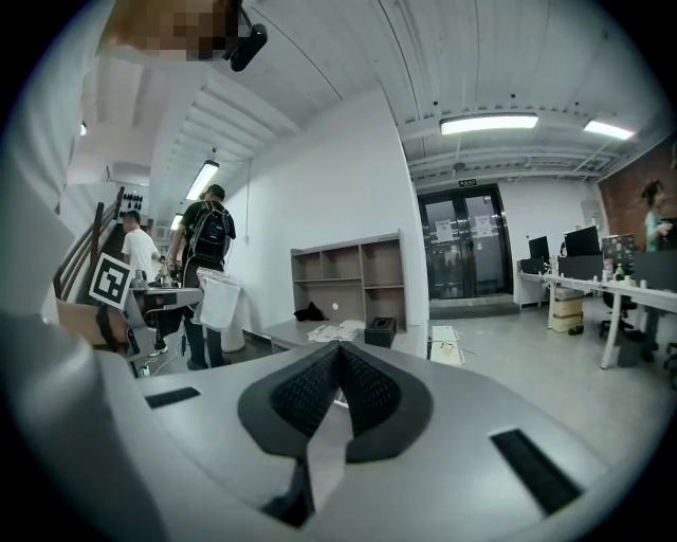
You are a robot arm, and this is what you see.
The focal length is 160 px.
- Distance between the point at column 208, row 319 and the point at column 445, row 183 please
In cm, please. Round it. Don't use digits.
- Three hundred ninety-four centimetres.
- Distance between the point at column 440, row 210 and the point at column 405, row 202 please
In cm, please. Round it. Don't use digits.
- Three hundred three centimetres.
- Distance between the point at column 342, row 412 and the point at column 294, row 273 please
In cm, please. Round it. Don't use digits.
- One hundred four centimetres.
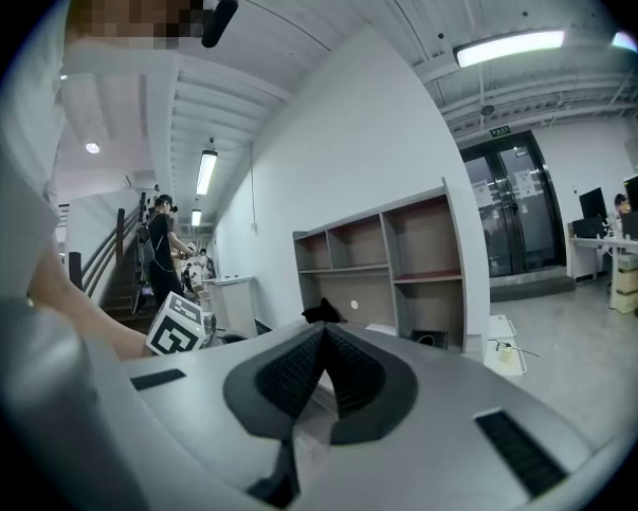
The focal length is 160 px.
- Distance between the point at column 285, row 138 and the point at column 211, row 333 please
In cm, please. Round it. Don't use digits.
- One hundred sixty-six centimetres.
- Distance between the point at column 441, row 122 and the point at column 445, row 202 please
In cm, please. Round it. Don't use digits.
- Thirty-eight centimetres.
- Distance between the point at column 327, row 300 and the point at column 320, row 210 please
In cm, please. Round it. Don't use digits.
- Sixty-two centimetres.
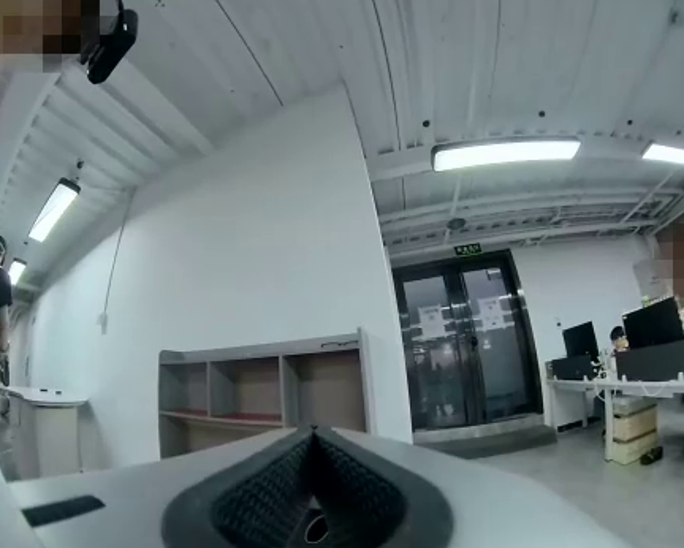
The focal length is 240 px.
- Distance between the point at column 129, row 415 and the point at column 499, row 194 please
In cm, please. Round it. Don't use digits.
- Three hundred seventy-seven centimetres.
- Distance between the point at column 138, row 225 and the point at column 127, row 328 please
In cm, please. Round it. Don't use digits.
- Eighty-six centimetres.
- Distance between the point at column 448, row 406 and the point at column 377, row 141 please
In cm, please. Round it. Don't use digits.
- Three hundred thirty-four centimetres.
